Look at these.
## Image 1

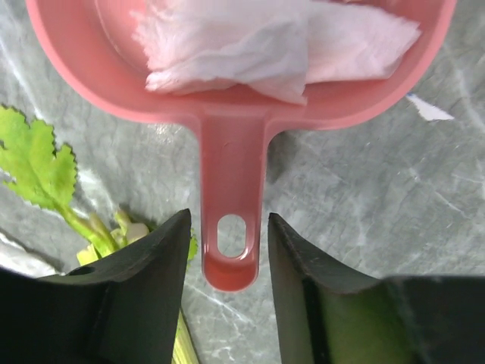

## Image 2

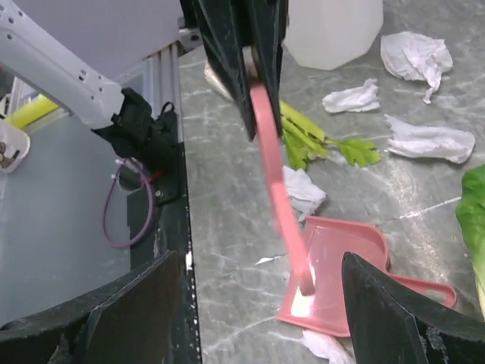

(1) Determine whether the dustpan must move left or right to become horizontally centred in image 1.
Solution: right
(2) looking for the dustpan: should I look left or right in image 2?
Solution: right
